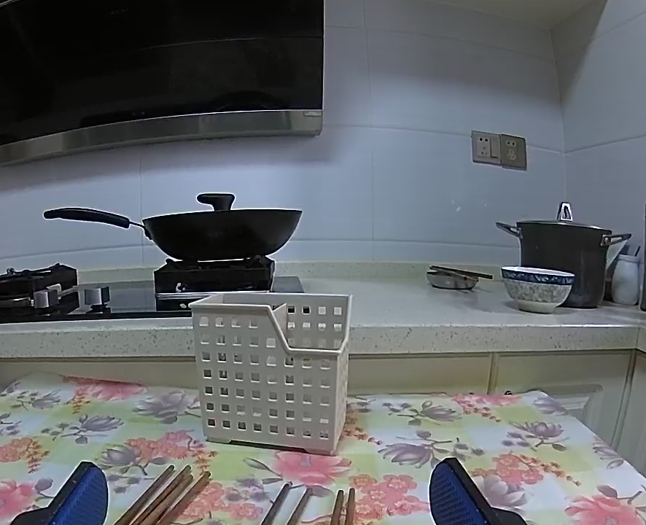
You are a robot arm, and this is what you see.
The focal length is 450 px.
1. How far away does the spot at pixel (332,162) sit from the point where this was shot? No need to be exact.
116 cm
2. Estimate the true distance between the spot at pixel (186,117) and the spot at pixel (320,28). No need to be exact.
38 cm
3. Is it more than 50 cm from the camera to the spot at pixel (320,28)?
yes
4. Which of the spot at pixel (644,324) or the spot at pixel (23,246) is the shorter distance from the camera?
the spot at pixel (644,324)
5. How distant is the spot at pixel (23,246) from the spot at pixel (644,324)? No need to be exact.
150 cm
6. Estimate how far the spot at pixel (83,127) lies from the spot at pixel (224,124) in the physical scene. No need to be exact.
36 cm
7. Guess how far the spot at pixel (83,127) is from the lens. No need to be exact.
99 cm
